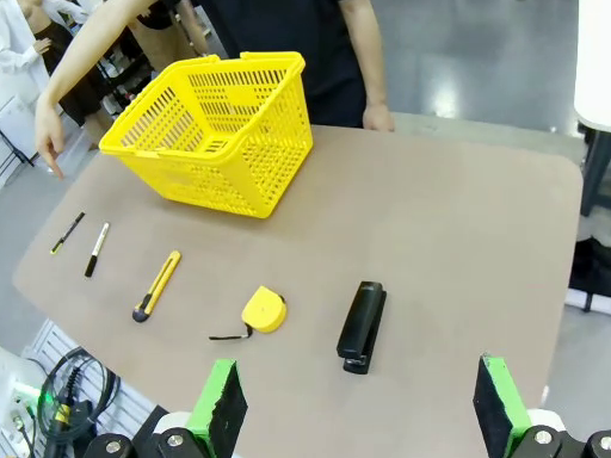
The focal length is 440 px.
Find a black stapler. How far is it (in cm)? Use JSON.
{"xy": [363, 320], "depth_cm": 53.2}
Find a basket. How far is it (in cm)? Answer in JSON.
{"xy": [178, 135], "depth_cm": 84.4}
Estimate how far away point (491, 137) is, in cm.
199.7
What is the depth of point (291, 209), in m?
0.733
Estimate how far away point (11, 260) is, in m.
2.471
